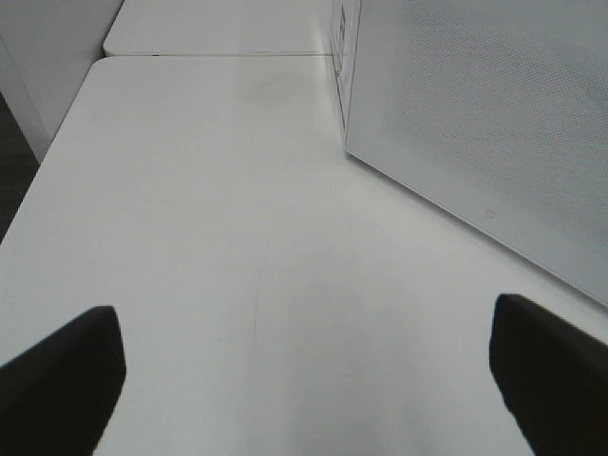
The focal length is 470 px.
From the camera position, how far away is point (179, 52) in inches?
27.61

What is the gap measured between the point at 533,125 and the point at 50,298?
410 mm

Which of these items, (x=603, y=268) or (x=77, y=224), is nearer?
(x=603, y=268)

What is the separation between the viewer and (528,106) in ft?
1.05

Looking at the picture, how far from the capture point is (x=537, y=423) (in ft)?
0.33

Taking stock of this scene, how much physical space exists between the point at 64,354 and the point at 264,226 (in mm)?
379

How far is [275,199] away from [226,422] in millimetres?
228

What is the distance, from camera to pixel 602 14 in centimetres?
25.6

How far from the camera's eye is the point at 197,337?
1.274 ft

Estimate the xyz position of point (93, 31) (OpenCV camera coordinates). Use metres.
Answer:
(-0.302, -0.255, 0.685)

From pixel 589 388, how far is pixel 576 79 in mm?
254

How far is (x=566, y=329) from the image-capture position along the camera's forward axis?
0.10m

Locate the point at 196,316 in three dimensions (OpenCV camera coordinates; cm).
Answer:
(-9.1, 9.3, 40.2)

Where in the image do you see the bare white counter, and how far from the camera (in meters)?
(190, 190), 0.506 meters

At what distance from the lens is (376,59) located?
43.7 centimetres

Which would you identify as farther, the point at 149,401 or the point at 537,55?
the point at 149,401

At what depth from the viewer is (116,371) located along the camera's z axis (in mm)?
117
